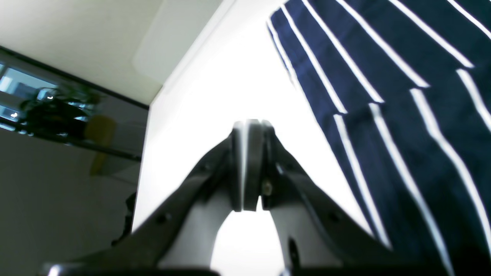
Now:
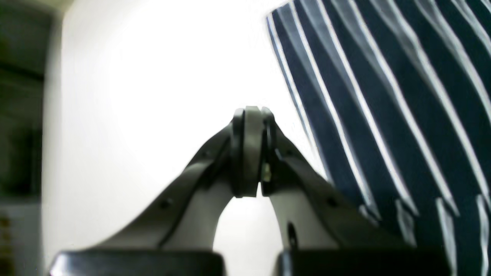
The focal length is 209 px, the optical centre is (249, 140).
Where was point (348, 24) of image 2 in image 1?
moved
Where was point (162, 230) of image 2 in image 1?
on the gripper
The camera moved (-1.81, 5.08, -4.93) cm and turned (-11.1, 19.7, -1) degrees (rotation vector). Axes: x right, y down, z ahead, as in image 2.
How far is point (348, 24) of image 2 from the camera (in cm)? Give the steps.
In image 1: it moved, so can't triangulate
Estimated depth ~ 20.4 cm
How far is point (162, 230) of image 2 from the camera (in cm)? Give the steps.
In image 1: it moves with the camera, so can't triangulate
Estimated depth ~ 5.5 cm
